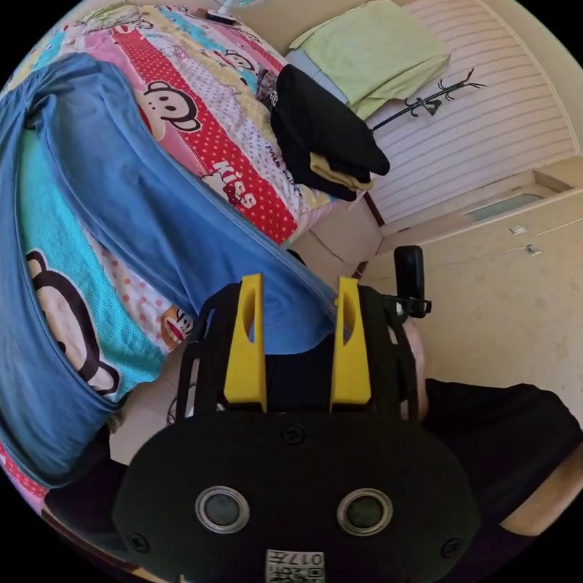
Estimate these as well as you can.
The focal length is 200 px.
> How far is point (203, 136) from me, looking through this camera (cm)? Digits only.
26.2
> Point (335, 108) is how far from point (203, 136) (cm)? Digits only.
35.0
> I'm trying to tell which is farther from the camera, point (320, 108) or point (197, 160).
point (320, 108)
> Let me know the depth of point (332, 129). Report lengths in cm. Digits only.
38.5
> What is the true 3D distance from point (317, 114) to point (320, 108) (cm)? Digits only.
2.1
> What's the range from the camera to point (335, 108) (cm)? Digits only.
36.6
> So how far away from us is point (317, 114) in this picture (cm)? Digits only.
35.5
